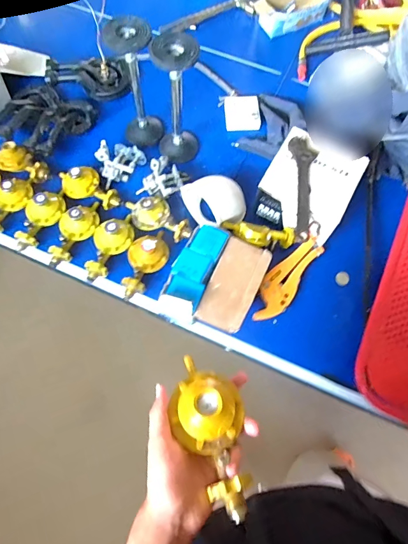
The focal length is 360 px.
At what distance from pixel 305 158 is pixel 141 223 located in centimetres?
37.9

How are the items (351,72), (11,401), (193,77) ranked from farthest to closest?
(11,401) > (193,77) > (351,72)

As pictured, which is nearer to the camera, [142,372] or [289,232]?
[289,232]

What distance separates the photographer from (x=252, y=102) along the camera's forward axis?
0.975 meters

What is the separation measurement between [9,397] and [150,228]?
1581mm

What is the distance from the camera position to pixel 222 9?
1.159 m

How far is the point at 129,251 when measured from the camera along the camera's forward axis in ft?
2.567

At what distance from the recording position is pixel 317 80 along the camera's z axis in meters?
1.000

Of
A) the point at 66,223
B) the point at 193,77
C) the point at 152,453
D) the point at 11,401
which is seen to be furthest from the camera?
the point at 11,401

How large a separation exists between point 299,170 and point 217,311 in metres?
0.349

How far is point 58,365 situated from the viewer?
201.5 centimetres

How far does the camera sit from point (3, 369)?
6.297ft

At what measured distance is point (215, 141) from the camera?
3.119ft

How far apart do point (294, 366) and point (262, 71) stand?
835mm

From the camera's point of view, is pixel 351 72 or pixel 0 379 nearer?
pixel 351 72

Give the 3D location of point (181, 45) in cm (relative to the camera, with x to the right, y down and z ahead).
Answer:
(-4.3, -43.4, 69.8)

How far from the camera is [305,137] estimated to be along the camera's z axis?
30.95 inches

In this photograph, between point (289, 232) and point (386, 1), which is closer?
point (289, 232)

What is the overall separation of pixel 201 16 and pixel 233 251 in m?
0.870

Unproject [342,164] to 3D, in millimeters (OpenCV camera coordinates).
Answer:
(295, -231, 781)

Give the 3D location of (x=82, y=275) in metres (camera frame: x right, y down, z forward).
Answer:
(-0.267, 0.008, 0.803)

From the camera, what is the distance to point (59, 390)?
6.483ft

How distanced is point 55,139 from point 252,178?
0.489 meters
